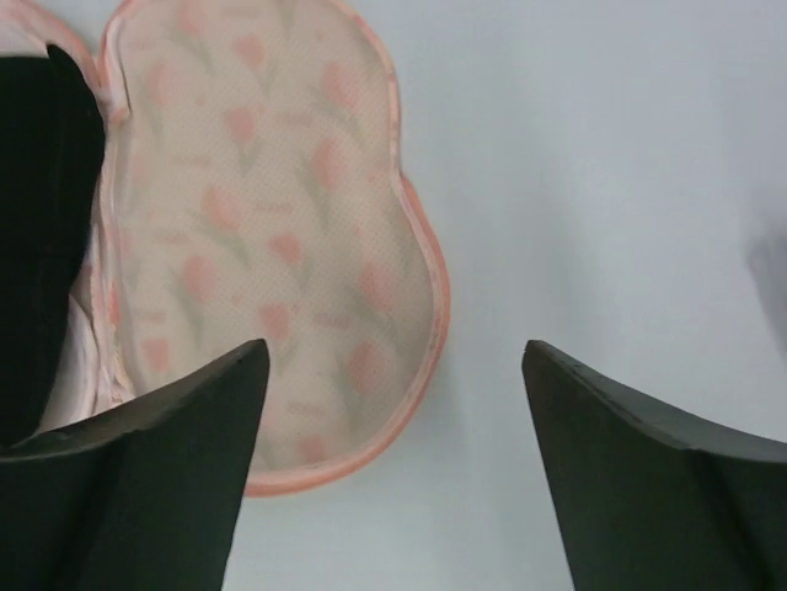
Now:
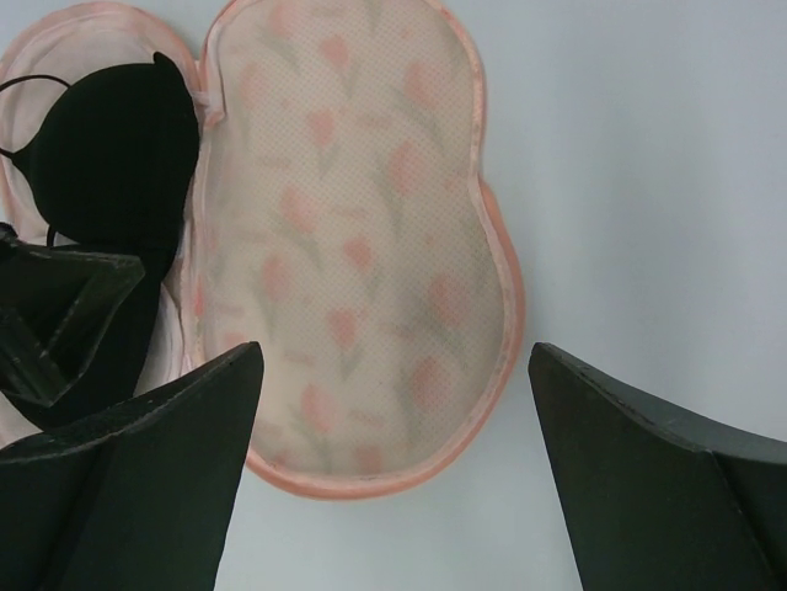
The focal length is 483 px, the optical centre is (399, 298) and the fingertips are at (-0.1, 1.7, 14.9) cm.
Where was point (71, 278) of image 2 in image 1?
out of view
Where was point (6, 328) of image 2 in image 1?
out of view
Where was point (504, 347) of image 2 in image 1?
[435, 325]
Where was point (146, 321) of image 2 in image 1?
[54, 336]
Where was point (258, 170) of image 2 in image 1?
[175, 169]
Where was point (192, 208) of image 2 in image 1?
[100, 211]
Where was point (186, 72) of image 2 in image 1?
[83, 66]
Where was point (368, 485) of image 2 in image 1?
[316, 473]
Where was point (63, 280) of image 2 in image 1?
out of view
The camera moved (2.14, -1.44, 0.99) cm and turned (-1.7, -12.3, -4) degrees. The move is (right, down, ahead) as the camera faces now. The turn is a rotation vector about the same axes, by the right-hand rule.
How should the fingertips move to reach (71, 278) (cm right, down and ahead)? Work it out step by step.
Same point in image 1: out of view, so can't triangulate
Estimated depth ~ 21.5 cm
Right of the camera ~ -14.8 cm
Down from the camera ~ -0.9 cm
Offset = (right, down, depth) - fingertips = (-14.8, -0.9, 21.5) - (-0.1, 1.7, 14.9) = (-14.7, -2.6, 6.6) cm
Between the fingers? no
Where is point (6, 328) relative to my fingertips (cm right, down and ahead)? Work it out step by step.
Same point in image 1: out of view, so can't triangulate
Estimated depth ~ 18.1 cm
Right of the camera ~ -14.9 cm
Down from the camera ~ 1.1 cm
Offset = (right, down, depth) - fingertips = (-14.9, 1.1, 18.1) - (-0.1, 1.7, 14.9) = (-14.8, -0.6, 3.2) cm
Between the fingers? no
